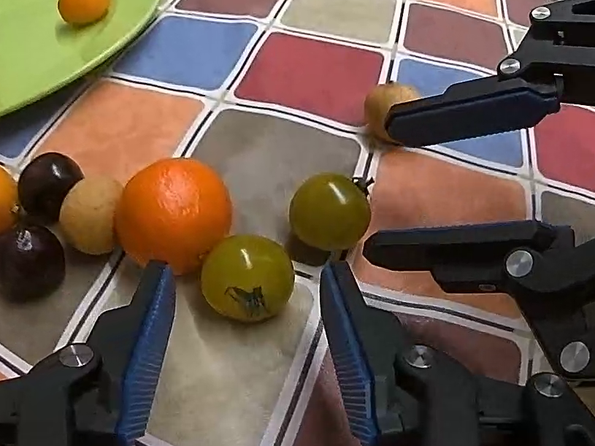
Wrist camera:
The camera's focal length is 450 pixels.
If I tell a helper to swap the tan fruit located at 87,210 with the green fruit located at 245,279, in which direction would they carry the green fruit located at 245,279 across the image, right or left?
left
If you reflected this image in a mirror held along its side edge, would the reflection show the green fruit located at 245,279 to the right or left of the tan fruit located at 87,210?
left
